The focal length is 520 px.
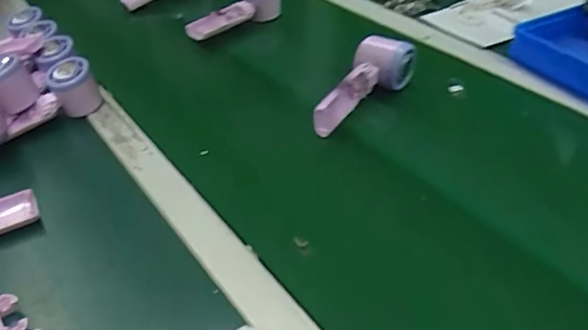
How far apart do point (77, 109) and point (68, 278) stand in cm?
24.7

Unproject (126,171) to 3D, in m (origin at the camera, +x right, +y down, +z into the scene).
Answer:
(-0.185, 0.008, 0.556)

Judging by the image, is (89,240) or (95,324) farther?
(89,240)

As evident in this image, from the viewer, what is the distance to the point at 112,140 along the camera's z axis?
1.943 feet

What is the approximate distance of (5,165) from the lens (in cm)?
55.9

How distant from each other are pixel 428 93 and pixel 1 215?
0.512m

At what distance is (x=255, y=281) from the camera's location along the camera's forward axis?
0.443 meters

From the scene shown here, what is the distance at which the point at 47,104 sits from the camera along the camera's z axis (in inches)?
23.81

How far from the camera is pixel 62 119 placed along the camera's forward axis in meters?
0.609

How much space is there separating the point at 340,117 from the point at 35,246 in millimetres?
355

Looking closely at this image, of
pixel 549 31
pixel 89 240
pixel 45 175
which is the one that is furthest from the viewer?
pixel 549 31

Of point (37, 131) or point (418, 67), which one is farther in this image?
point (418, 67)

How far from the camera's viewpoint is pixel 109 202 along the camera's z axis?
1.726ft

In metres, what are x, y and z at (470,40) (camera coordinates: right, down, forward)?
(0.230, -0.168, 0.754)

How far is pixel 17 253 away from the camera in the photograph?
465mm

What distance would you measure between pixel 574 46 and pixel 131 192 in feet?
1.956

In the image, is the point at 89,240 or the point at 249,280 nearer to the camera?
the point at 249,280

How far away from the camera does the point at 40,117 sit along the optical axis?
23.71 inches

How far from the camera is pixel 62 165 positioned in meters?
0.568

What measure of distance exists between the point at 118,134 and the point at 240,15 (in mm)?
296

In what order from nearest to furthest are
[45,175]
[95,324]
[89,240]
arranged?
[95,324], [89,240], [45,175]

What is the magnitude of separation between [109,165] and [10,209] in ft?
0.386

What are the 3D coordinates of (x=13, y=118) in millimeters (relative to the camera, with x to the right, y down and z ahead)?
(-344, -57, 595)
